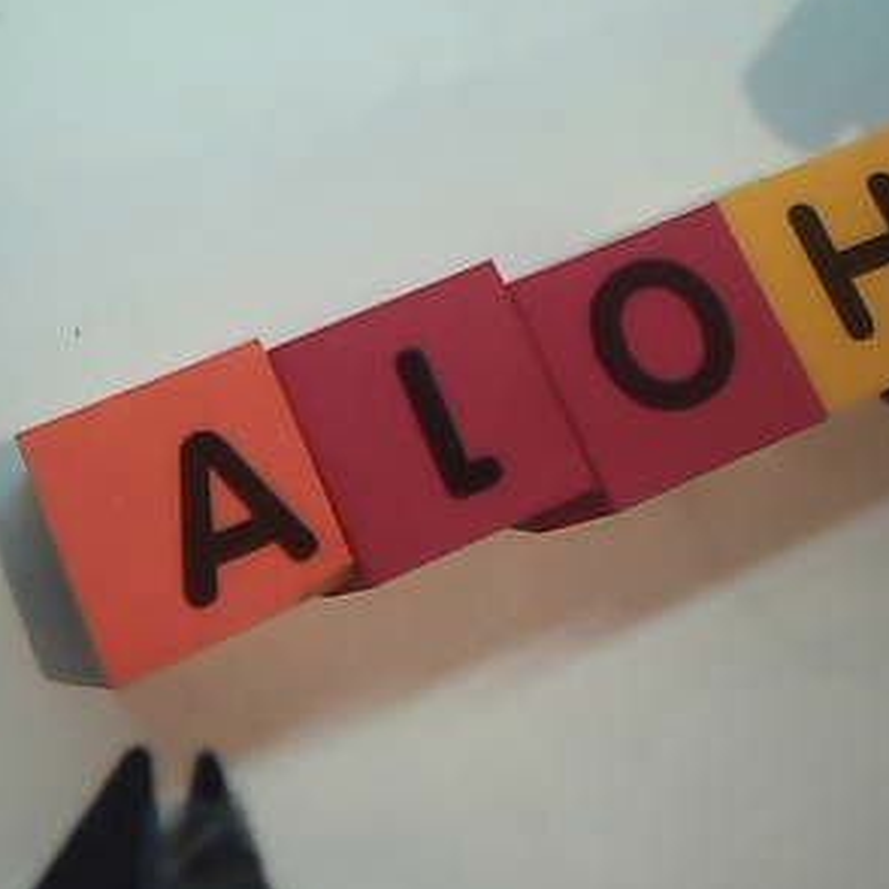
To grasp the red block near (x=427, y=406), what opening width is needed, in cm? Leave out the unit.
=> 5.0
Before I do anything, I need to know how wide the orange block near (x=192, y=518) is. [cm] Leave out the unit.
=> 5.1
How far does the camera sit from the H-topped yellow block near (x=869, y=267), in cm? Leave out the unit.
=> 29.7
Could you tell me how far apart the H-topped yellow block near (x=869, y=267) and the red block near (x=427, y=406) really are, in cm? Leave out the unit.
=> 10.3
